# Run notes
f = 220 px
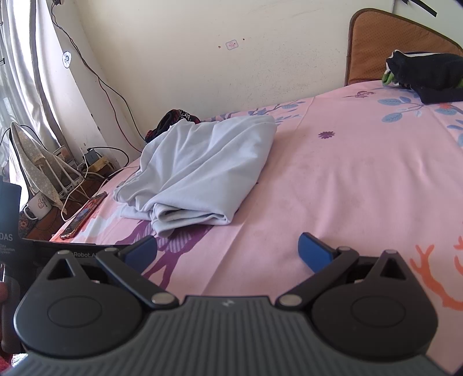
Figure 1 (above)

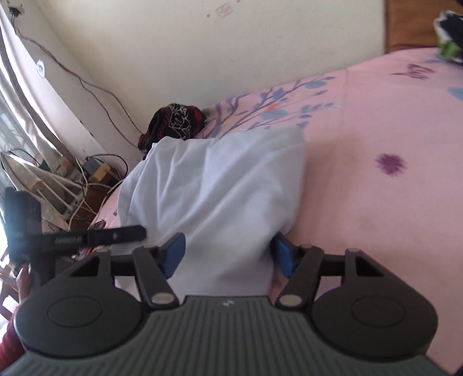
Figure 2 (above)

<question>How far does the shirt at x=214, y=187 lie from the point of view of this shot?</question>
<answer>around 0.194 m</answer>
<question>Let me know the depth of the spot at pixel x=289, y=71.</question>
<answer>around 0.406 m</answer>
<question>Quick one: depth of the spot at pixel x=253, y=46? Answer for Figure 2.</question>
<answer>around 0.392 m</answer>
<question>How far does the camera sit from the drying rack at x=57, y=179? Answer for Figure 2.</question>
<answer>around 0.632 m</answer>
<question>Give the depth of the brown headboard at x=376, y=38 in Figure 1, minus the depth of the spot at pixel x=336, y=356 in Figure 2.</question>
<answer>0.295 m</answer>
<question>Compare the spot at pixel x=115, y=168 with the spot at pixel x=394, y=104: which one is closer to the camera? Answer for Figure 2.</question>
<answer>the spot at pixel x=394, y=104</answer>
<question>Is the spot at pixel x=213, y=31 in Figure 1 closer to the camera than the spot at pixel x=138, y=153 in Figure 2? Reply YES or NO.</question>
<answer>YES</answer>
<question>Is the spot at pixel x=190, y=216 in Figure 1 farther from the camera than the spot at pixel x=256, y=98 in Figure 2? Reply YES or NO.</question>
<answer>NO</answer>
